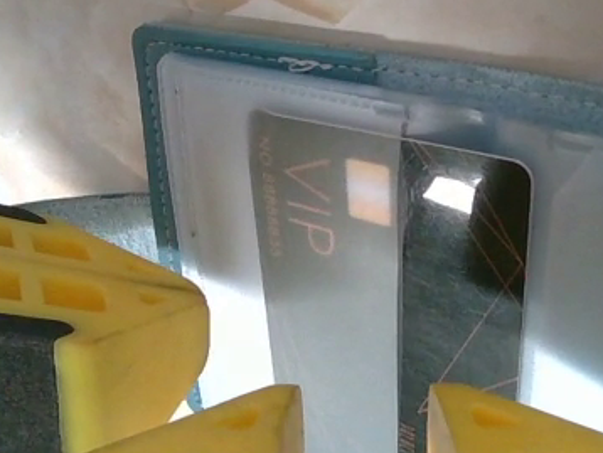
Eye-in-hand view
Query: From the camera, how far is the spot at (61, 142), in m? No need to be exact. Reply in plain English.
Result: 0.18 metres, roughly.
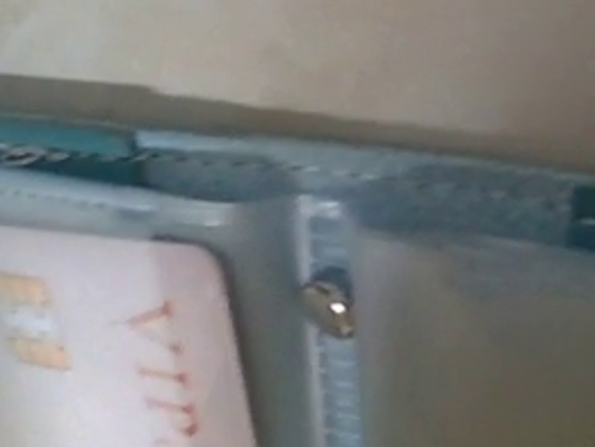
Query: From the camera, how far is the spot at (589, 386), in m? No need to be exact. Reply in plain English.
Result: 0.08 metres, roughly.
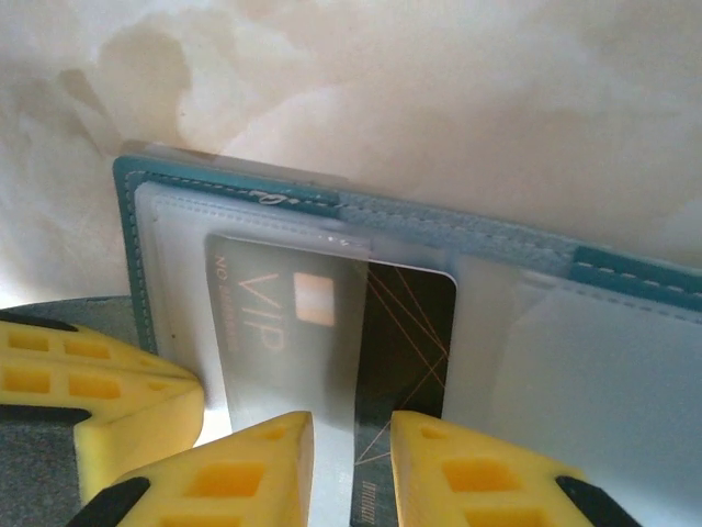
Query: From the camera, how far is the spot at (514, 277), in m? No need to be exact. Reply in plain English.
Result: 0.07 metres, roughly.
